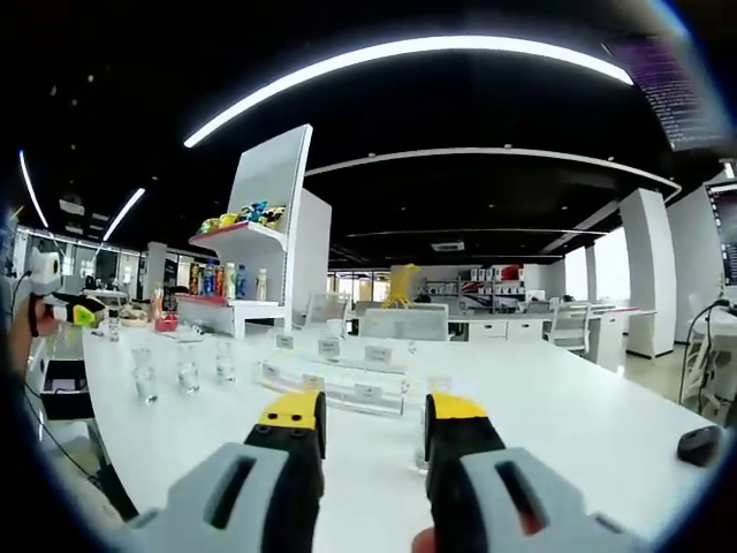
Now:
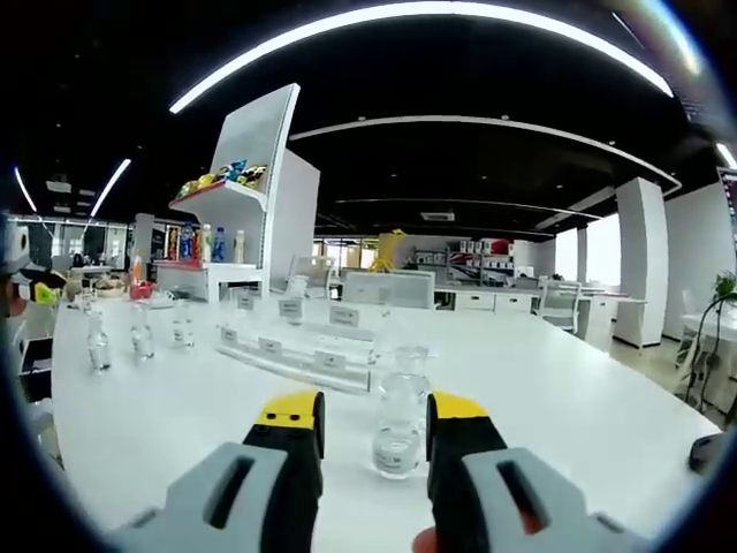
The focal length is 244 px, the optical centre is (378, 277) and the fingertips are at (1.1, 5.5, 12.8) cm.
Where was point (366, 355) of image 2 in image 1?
[399, 386]
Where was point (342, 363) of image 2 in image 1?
[379, 393]
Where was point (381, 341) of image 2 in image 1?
[411, 373]
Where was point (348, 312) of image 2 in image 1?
[381, 350]
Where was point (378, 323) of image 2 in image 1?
[407, 358]
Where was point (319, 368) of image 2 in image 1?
[359, 398]
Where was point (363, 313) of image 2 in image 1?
[394, 351]
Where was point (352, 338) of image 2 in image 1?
[386, 372]
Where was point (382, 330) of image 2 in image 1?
[411, 364]
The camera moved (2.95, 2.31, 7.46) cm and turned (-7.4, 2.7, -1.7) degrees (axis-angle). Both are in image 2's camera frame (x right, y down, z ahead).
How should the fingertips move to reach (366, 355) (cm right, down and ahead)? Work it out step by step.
Match in image 1: (399, 386)
Lens distortion: too large to triangulate
Depth by eye: about 34.6 cm
Right of the camera: about -1.7 cm
Down from the camera: about 11.5 cm
From the fingertips = (right, down, depth) - fingertips = (-1.7, 11.5, 34.6) - (1.1, 5.5, 12.8) = (-2.8, 6.0, 21.8) cm
If I closed now, would that point be between the fingertips? no
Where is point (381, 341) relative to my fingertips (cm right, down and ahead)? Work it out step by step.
Match in image 1: (411, 373)
Lens distortion: too large to triangulate
Depth by eye: about 36.7 cm
Right of the camera: about 0.5 cm
Down from the camera: about 9.9 cm
From the fingertips = (right, down, depth) - fingertips = (0.5, 9.9, 36.7) - (1.1, 5.5, 12.8) = (-0.6, 4.4, 23.9) cm
If I closed now, would that point be between the fingertips? no
